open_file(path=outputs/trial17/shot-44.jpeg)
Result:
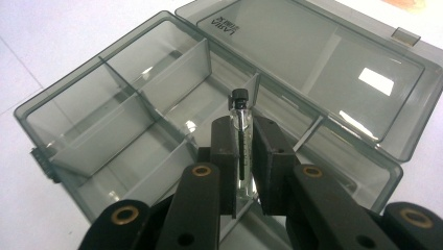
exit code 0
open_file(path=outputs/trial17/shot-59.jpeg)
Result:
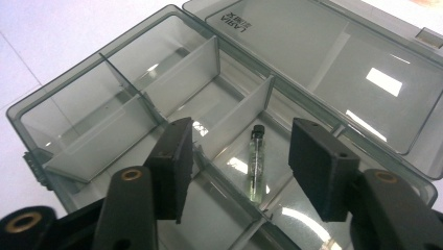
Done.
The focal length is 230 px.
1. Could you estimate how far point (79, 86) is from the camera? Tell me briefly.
Around 15.1 centimetres.
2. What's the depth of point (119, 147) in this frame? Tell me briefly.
Around 15.2 centimetres.
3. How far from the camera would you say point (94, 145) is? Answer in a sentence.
It's 13.3 centimetres away.
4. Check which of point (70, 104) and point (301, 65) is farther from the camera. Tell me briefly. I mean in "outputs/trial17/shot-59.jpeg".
Point (301, 65).
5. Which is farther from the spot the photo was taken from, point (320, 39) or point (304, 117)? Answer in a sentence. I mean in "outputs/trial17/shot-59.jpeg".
I think point (320, 39).
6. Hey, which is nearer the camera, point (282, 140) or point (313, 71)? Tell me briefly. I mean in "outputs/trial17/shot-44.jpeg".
Point (282, 140), I think.
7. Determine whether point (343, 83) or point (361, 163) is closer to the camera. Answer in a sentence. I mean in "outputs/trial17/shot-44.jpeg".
I'd say point (361, 163).
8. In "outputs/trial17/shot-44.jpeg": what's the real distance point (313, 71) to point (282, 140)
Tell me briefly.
Best guess: 14.1 centimetres.
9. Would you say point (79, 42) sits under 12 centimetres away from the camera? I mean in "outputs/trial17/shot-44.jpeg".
No.
